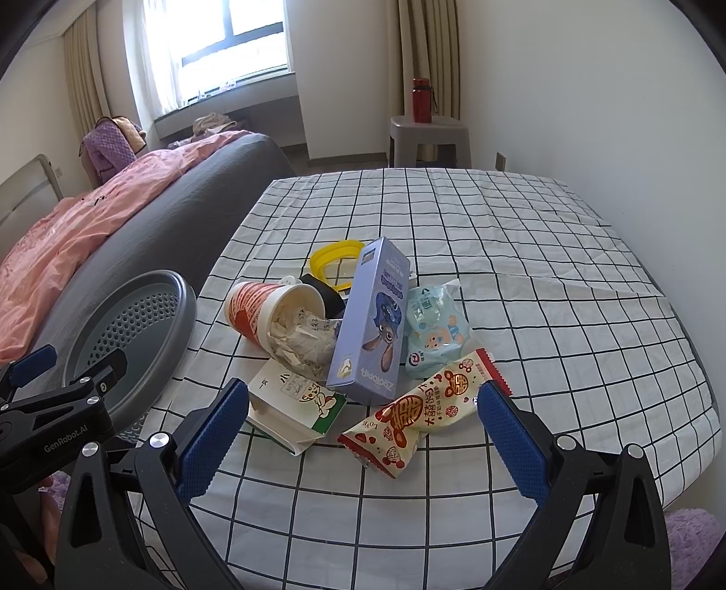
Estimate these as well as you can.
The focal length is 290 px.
the spot at <196, 434> vs the spot at <545, 319>, which is further away
The spot at <545, 319>
Can you tell me which is farther away, the spot at <499, 505> or the spot at <370, 119>?
The spot at <370, 119>
What depth does the camera see the spot at <269, 106> at? I need it in inches. Don't use digits.
Seventy-five inches
What depth would a depth sensor at the camera report for the spot at <562, 215>? I need it in inches. Don't use digits.
Seventeen inches
How far does the spot at <269, 106> sit from the spot at <562, 215>? I need it in inches. Don't use digits.
Ninety-three inches
Please report the distance between the lens and the spot at <331, 292>. I need it in inches. Don't use digits.
Eleven inches
